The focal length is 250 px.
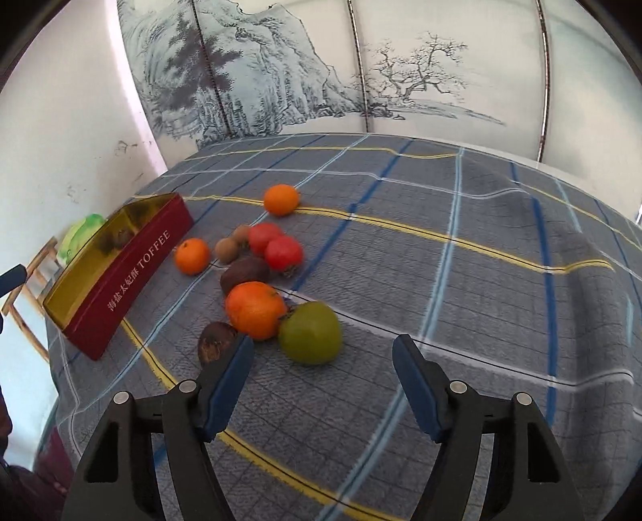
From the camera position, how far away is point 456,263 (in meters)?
0.186

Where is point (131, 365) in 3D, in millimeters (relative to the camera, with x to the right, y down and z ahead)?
(-165, 82, 156)

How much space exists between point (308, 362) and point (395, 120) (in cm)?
65.5

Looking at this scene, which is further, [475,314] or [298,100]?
[298,100]

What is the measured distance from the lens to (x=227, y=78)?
23.02 inches

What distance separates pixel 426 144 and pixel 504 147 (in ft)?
0.906

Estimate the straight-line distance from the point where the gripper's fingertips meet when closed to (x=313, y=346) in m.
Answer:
0.007

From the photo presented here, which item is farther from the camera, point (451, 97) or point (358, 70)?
point (358, 70)

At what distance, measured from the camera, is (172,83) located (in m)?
0.619

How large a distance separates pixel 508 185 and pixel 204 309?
1.166 ft

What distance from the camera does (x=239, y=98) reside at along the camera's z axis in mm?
640

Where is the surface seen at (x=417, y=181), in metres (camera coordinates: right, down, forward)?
(0.126, -0.119, 0.294)

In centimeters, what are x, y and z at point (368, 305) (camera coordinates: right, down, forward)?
(3.3, 2.4, 17.2)

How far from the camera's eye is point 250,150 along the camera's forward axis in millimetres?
534

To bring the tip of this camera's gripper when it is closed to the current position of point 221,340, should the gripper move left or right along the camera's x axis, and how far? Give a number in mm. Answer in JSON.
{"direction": "left", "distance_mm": 63}

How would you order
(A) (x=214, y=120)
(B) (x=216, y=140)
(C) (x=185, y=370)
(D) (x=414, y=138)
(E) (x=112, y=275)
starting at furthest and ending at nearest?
(B) (x=216, y=140), (A) (x=214, y=120), (D) (x=414, y=138), (E) (x=112, y=275), (C) (x=185, y=370)

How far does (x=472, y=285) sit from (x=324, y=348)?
0.126m

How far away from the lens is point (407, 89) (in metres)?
0.477

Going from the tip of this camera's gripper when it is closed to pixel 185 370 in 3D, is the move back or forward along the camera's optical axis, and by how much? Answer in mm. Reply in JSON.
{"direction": "forward", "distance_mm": 20}

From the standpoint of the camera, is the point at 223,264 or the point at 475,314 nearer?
the point at 475,314

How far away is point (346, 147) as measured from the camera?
1.401 feet

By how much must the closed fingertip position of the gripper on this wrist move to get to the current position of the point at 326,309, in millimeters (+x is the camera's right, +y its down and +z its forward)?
(1, -14, 12)

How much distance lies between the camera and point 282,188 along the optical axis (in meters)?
0.260

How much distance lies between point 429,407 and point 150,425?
0.092 m

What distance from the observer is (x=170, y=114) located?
735mm

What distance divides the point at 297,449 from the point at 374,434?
1.68 inches

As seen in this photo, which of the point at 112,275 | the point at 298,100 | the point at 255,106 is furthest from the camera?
the point at 255,106
